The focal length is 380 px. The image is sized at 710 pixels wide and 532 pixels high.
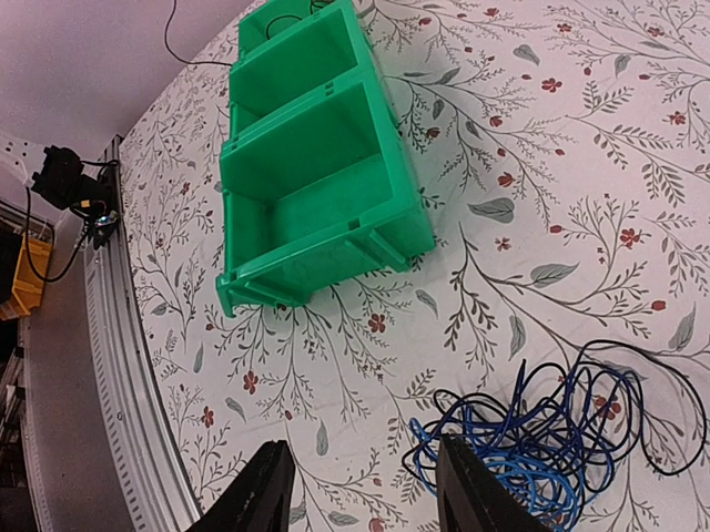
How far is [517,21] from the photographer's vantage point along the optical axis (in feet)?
0.960

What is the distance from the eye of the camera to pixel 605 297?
19.6 cm

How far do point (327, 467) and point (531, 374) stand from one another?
0.153 metres

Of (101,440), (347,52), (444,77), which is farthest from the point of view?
(101,440)

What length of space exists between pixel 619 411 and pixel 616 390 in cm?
2.7

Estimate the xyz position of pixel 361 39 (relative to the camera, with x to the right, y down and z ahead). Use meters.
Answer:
(0.004, -0.174, 0.259)

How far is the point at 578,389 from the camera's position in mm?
187

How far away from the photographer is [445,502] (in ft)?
0.280

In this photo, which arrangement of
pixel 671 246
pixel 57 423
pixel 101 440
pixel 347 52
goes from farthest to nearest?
pixel 57 423
pixel 101 440
pixel 347 52
pixel 671 246

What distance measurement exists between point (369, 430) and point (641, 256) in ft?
0.693

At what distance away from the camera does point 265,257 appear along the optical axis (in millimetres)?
225

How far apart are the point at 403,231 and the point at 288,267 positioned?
2.87 inches

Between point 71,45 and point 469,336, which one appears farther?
point 71,45

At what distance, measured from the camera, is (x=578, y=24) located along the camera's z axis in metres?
0.260

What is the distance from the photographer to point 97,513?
1.129 feet

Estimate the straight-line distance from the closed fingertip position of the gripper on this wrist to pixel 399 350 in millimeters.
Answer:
158

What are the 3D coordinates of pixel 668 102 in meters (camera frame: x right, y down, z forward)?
(0.240, -0.124, 0.203)

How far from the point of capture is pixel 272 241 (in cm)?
33.5

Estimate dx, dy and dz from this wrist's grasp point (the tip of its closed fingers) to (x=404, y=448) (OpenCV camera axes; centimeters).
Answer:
(3.0, 6.7, 13.0)

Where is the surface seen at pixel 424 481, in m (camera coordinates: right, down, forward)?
(0.042, 0.134, 0.205)

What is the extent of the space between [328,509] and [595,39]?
440 millimetres

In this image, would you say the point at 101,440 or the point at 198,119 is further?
the point at 198,119

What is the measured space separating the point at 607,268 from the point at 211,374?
0.329 meters

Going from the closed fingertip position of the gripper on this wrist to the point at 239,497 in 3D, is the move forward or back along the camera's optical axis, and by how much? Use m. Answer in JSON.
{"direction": "back", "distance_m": 0.028}

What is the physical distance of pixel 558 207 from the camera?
0.227 m

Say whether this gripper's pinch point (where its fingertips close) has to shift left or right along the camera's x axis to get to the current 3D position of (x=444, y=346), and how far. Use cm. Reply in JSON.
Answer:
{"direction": "right", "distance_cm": 5.5}

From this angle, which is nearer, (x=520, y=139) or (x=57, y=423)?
(x=520, y=139)
